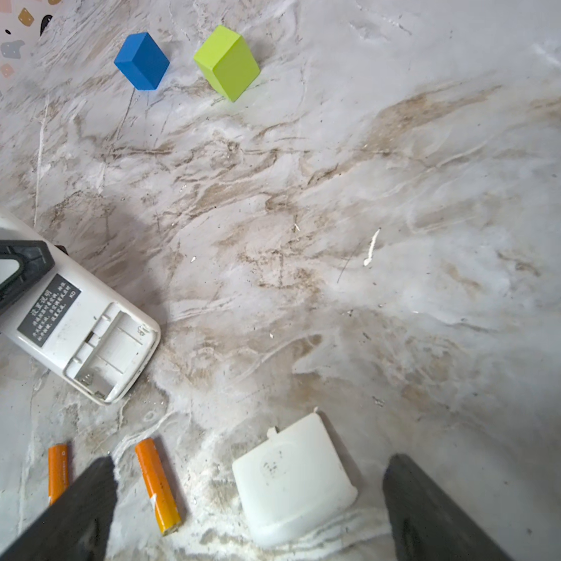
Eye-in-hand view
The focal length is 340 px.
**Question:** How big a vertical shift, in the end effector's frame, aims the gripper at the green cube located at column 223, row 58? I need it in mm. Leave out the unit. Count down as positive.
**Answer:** -109

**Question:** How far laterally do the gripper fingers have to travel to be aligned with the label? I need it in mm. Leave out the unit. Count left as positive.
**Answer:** 109

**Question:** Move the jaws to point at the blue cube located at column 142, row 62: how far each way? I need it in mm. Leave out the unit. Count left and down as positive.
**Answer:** (90, -112)

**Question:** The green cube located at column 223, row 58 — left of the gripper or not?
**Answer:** yes

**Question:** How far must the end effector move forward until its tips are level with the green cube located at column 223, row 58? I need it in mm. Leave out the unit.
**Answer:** 208

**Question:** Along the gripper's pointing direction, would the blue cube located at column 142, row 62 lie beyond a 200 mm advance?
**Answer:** yes

